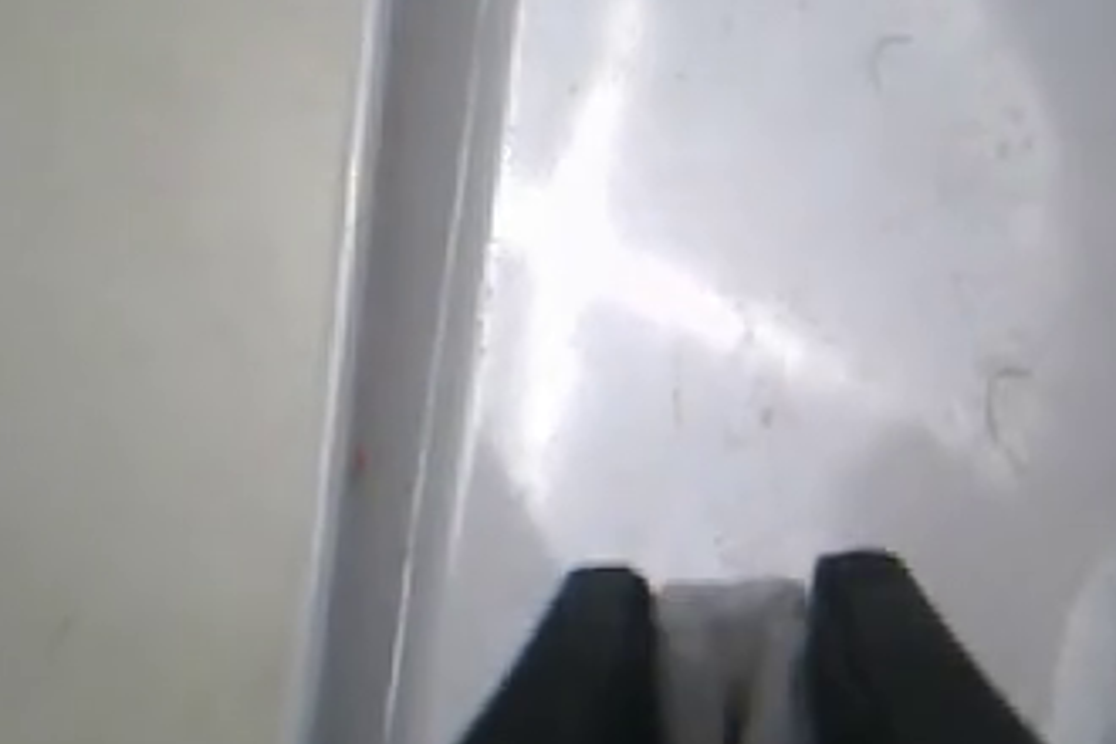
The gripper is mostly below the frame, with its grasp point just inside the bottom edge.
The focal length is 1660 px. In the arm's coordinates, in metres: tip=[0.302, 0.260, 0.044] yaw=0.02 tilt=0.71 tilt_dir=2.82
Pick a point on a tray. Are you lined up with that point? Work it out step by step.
Tray: at (1073, 28)
Where the gripper would land if lowered vertically: (1091, 527)
Error right in the image ≈ -0.006 m
Error up in the image ≈ 0.049 m
Image right, in the arm's axes = (cos(yaw), sin(yaw)) = (cos(0.02), sin(0.02)) = (1.000, 0.020)
Image up, in the arm's axes = (-sin(yaw), cos(yaw)) = (-0.020, 1.000)
Move = error right × image right + error up × image up = -0.006 × (1.000, 0.020) + 0.049 × (-0.020, 1.000) = (-0.007, 0.049) m
New position = tip + move = (0.302, 0.260) + (-0.007, 0.049) = (0.295, 0.309) m
Distance to move = √((-0.007)² + 0.049²) = 0.049 m
Lined up (within 0.02 m)? 0.049 ≥ 0.02, so no
